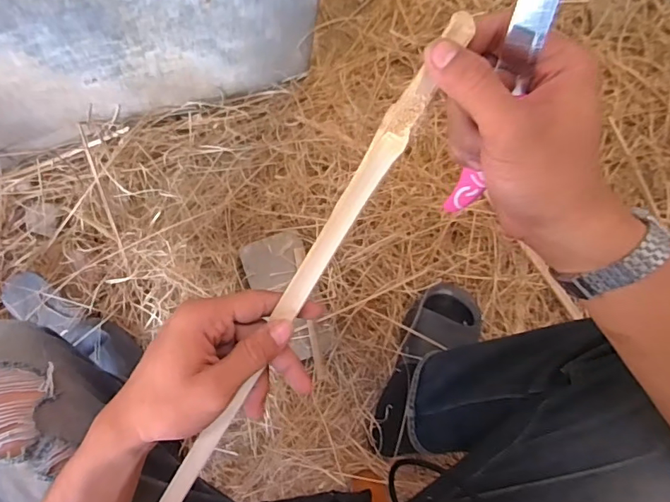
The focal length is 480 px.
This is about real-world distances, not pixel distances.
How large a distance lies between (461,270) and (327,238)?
1.892 ft

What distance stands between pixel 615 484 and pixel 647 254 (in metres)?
0.206

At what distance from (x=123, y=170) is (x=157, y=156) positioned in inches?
2.51

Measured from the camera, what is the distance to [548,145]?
0.269 meters

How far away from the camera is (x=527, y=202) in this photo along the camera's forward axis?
0.936 feet

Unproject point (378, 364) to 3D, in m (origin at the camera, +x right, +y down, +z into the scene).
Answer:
(0.067, 0.193, 0.812)

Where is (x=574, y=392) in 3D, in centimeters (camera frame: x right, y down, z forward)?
(19.4, 12.1, 42.4)

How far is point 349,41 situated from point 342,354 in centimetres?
56.6

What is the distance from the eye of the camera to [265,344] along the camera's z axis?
11.82 inches

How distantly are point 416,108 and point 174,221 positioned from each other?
1.922 feet

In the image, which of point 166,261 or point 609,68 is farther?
point 609,68

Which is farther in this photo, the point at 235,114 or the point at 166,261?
the point at 235,114

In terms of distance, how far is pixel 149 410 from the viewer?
0.913ft

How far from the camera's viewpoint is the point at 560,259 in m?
0.311

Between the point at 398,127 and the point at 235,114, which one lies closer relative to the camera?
the point at 398,127

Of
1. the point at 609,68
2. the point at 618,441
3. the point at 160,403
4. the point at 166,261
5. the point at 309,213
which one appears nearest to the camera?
the point at 160,403

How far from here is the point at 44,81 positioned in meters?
0.652

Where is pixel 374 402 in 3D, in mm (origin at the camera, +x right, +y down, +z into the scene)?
(60, 256, 802)

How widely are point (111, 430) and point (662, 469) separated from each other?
389mm

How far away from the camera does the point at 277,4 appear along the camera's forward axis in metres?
0.688

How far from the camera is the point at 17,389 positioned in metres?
0.310

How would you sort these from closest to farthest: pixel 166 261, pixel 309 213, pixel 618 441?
pixel 618 441 → pixel 166 261 → pixel 309 213

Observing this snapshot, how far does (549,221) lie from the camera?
0.291m
